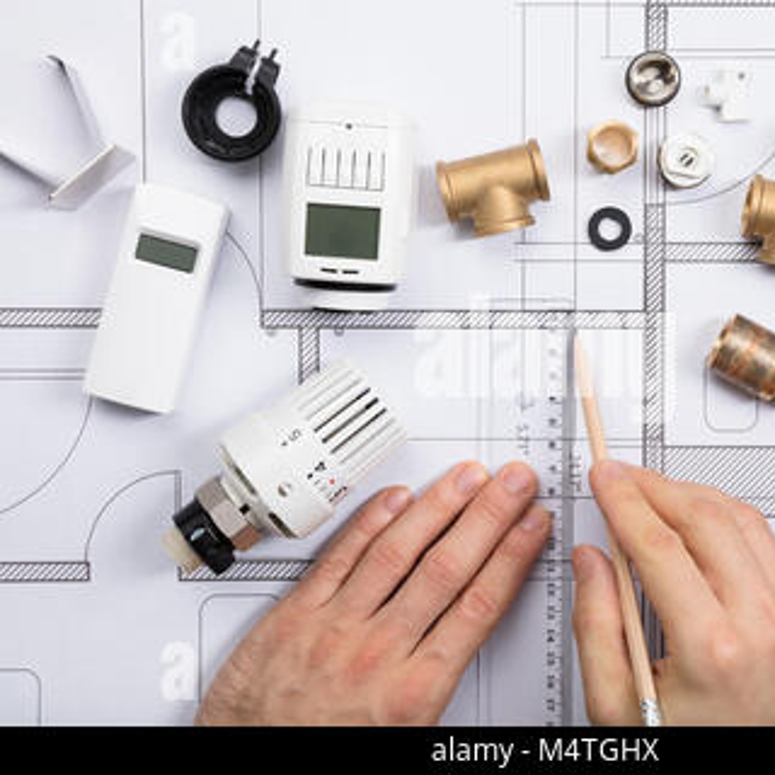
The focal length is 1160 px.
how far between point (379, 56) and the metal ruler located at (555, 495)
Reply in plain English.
roughly 24 cm
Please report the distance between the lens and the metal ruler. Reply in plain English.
Approximately 58 cm.
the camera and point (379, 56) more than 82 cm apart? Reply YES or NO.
NO
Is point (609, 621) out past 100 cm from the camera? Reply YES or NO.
NO
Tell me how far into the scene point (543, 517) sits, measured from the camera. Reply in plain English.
I'd say 57 cm.
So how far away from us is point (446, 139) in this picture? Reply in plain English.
58 cm, roughly.
